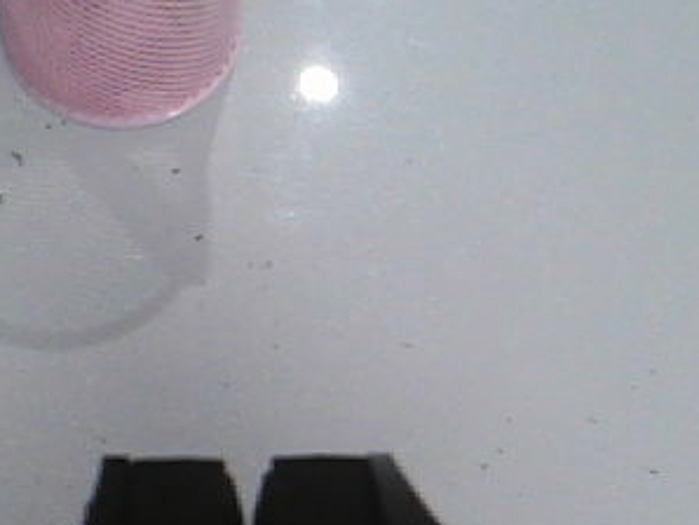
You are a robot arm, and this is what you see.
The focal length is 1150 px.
(1) How far off is the spot at pixel column 144, row 519 from whoever took this picture?
Solution: About 0.104 metres.
(2) What's the depth of the spot at pixel column 477, row 305 in this frame?
Solution: The depth is 0.366 metres.
(3) Kindly provide the distance between the spot at pixel column 207, row 64 and the spot at pixel column 266, row 148.
Solution: Looks like 0.034 metres.
(4) Tell me the distance from the camera to the spot at pixel column 690, row 55.
Solution: 0.414 metres, roughly.
(5) what is distance of the spot at pixel column 266, row 148 to the camera
Solution: 0.378 metres, roughly.
(6) What is the depth value of the spot at pixel column 207, row 64?
Solution: Roughly 0.366 metres from the viewpoint.
(7) How far does the camera sit from the spot at pixel column 256, row 460?
Solution: Approximately 0.338 metres.
